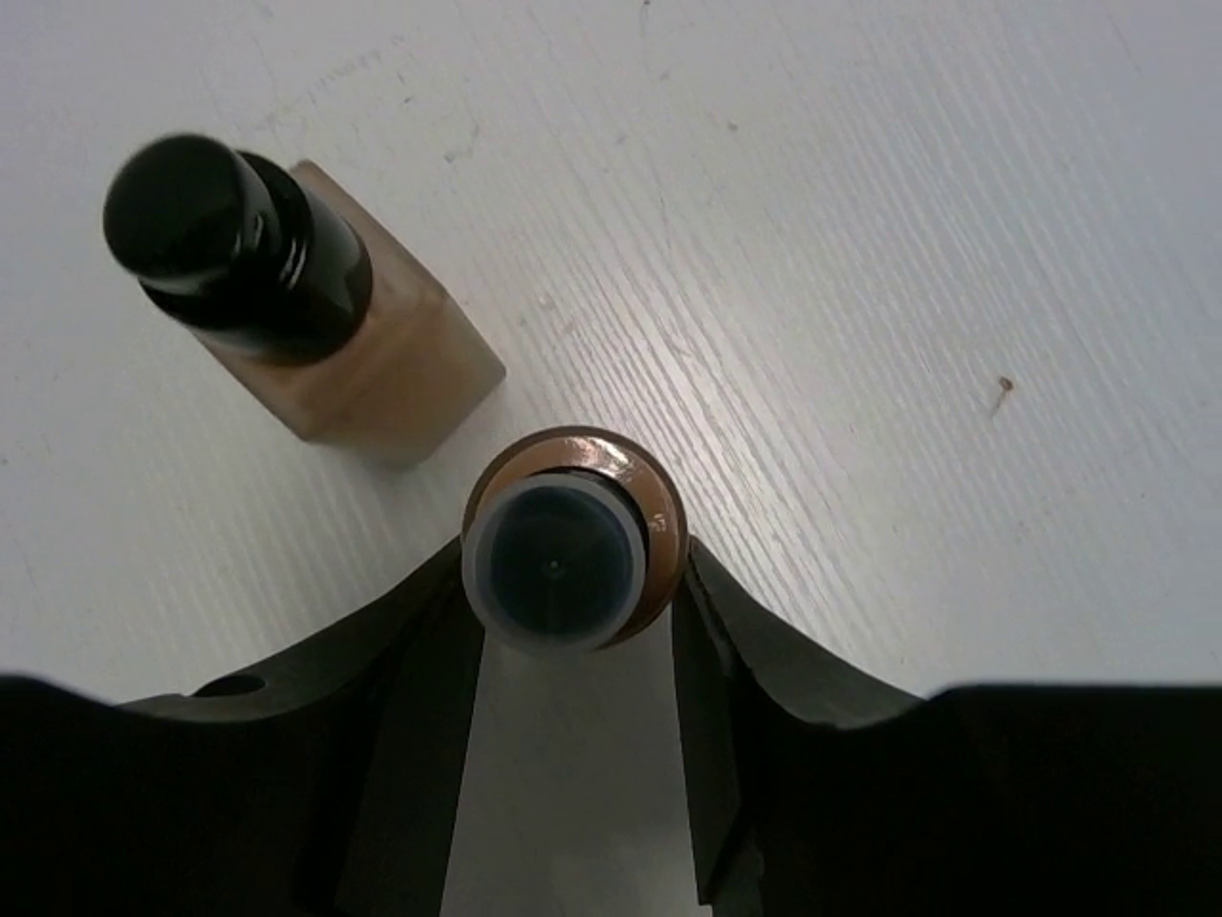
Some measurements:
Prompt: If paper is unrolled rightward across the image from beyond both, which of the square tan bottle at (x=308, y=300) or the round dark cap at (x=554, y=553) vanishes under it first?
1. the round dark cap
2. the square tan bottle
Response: 2

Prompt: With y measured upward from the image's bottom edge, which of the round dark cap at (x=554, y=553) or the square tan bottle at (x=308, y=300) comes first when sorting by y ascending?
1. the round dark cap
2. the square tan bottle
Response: 1

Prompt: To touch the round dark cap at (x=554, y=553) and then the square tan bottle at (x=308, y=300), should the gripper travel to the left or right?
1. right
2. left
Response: 2

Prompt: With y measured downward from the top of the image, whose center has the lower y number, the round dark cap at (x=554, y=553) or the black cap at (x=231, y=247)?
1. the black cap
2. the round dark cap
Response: 1

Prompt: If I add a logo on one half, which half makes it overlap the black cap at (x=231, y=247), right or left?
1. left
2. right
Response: 1

